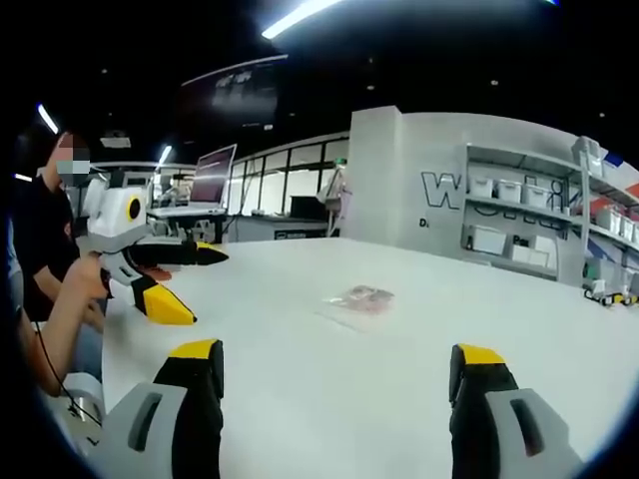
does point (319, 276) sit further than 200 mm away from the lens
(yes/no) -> yes
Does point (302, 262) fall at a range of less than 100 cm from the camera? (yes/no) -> yes
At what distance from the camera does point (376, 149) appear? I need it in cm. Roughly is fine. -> 287 cm
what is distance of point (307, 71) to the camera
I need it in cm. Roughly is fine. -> 214 cm
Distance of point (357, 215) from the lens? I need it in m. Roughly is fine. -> 3.11 m
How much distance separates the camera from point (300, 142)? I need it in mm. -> 4466 mm
